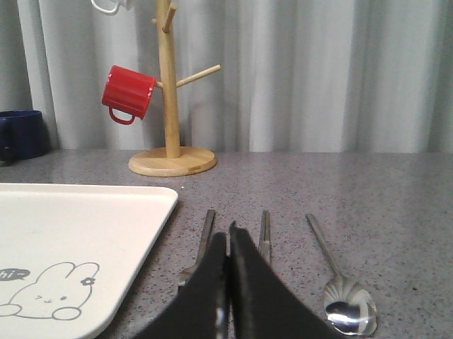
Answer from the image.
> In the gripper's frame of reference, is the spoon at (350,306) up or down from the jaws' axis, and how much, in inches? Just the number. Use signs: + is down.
4.6
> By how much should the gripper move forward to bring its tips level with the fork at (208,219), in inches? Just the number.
10.0
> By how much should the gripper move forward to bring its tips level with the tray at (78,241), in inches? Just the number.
7.9
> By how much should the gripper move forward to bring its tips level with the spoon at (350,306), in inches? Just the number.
4.1
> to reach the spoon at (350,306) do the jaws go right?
Yes.
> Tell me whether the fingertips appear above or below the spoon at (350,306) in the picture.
Above.
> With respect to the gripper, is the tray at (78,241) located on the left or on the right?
left
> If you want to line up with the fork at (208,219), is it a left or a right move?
left
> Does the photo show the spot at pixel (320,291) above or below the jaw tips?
Below.
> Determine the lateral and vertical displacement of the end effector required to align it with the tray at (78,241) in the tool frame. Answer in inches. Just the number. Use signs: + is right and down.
-5.9, 5.0
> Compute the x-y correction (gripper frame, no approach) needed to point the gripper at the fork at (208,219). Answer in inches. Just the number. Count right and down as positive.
-0.9, 5.2
